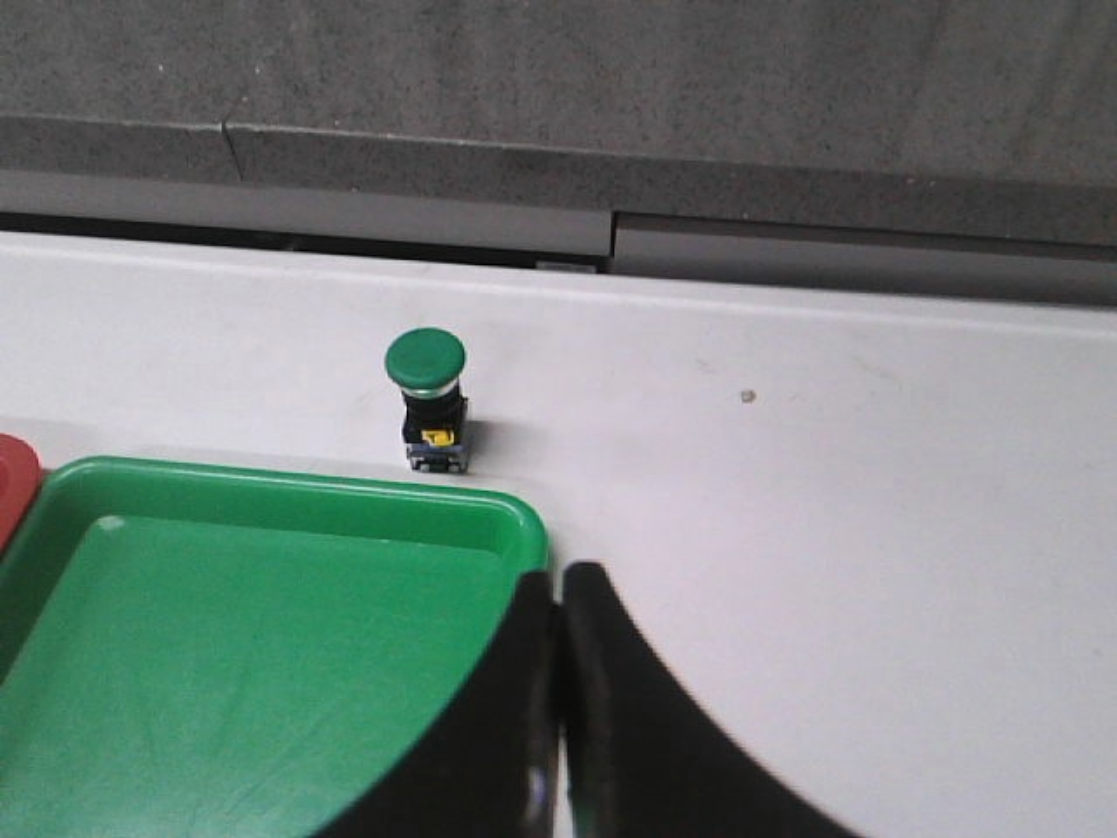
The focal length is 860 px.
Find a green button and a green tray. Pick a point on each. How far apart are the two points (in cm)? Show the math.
Green button: pixel (424, 358), depth ≈ 40.3 cm
Green tray: pixel (231, 645), depth ≈ 39.3 cm
Offset across the image ≈ 15.7 cm
Depth offset = 40.3 − 39.3 = 1.0 cm
Total distance = √(offset across the image² + depth offset²) = √(15.7² + 1.0²) = 15.7 cm
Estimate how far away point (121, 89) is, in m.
0.51
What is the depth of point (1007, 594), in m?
0.41
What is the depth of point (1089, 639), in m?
0.40
